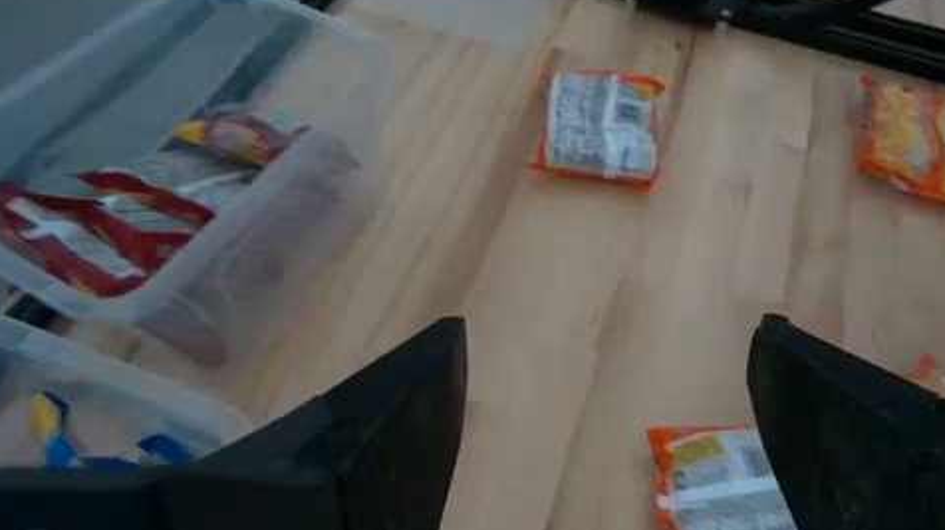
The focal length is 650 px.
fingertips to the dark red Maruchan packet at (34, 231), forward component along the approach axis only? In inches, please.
9.3 in
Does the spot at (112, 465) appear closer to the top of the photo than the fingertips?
no
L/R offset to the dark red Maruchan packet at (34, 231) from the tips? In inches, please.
11.9 in to the left
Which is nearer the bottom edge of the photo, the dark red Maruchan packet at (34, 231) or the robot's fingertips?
the robot's fingertips
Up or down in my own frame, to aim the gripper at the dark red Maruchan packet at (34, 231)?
down
